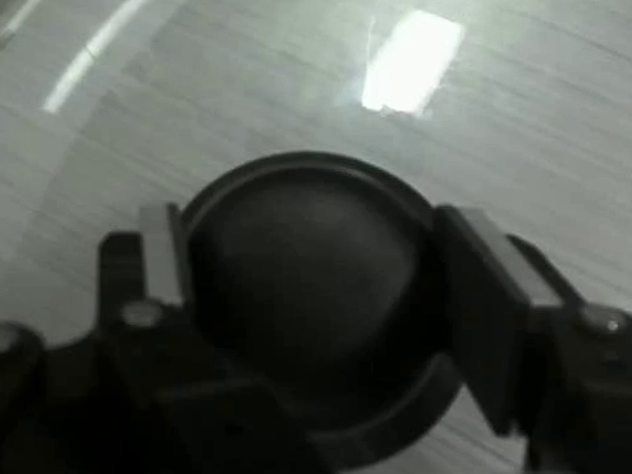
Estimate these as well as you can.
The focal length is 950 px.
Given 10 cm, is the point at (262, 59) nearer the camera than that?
No

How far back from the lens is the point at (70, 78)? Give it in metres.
0.230 m

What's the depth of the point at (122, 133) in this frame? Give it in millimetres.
227 mm

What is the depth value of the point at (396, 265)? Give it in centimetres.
16.6 cm

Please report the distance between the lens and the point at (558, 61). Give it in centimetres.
22.7 cm

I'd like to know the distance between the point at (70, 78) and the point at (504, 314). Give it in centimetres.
12.9 cm

